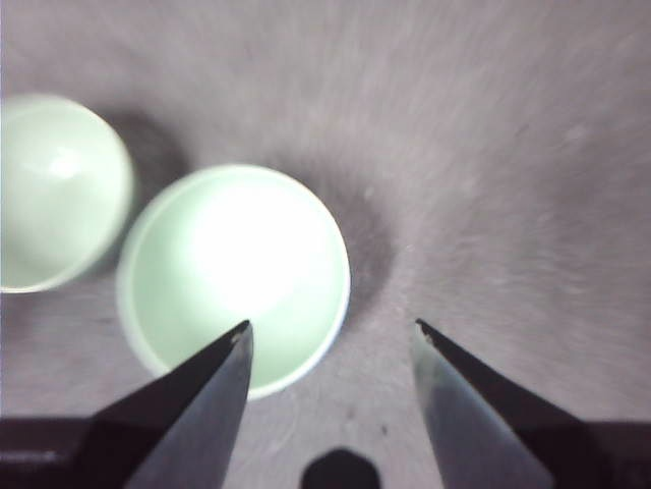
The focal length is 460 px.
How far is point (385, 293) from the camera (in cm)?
32.7
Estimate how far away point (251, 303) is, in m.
0.326
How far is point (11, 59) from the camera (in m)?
0.390
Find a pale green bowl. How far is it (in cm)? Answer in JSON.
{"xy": [236, 243], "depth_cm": 32.6}
